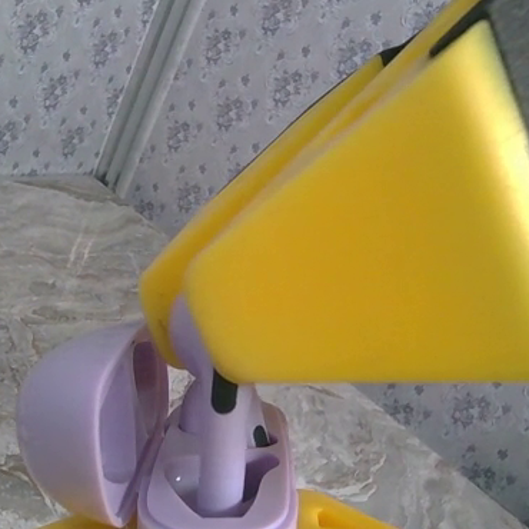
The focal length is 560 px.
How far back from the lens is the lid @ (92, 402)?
63 millimeters

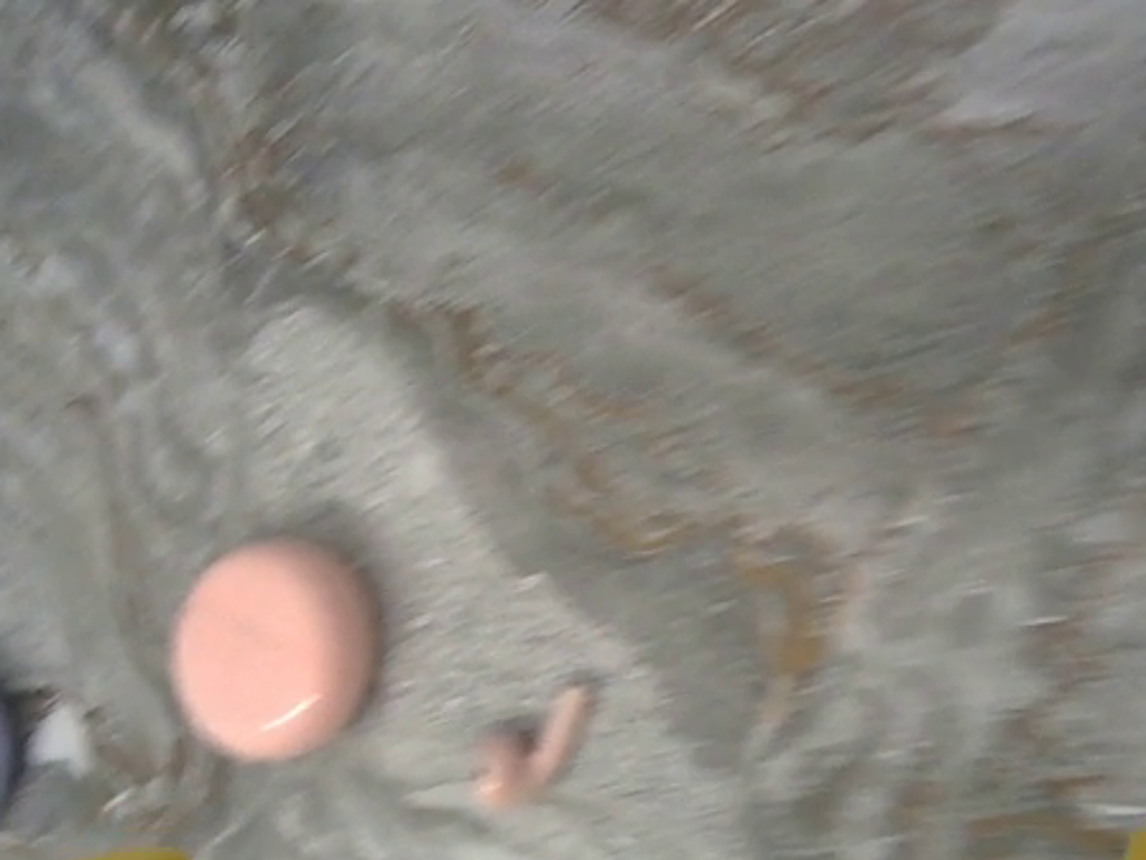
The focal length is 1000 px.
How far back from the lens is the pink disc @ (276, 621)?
220 millimeters

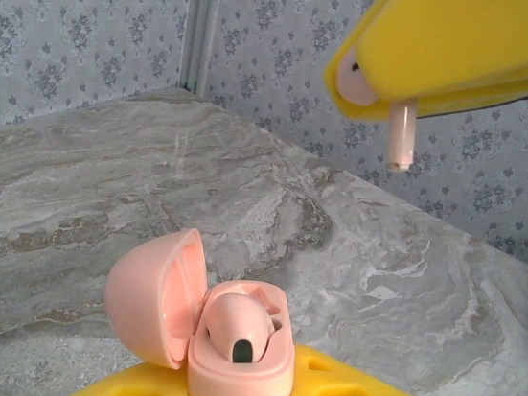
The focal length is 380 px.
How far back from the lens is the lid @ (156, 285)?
62 millimeters

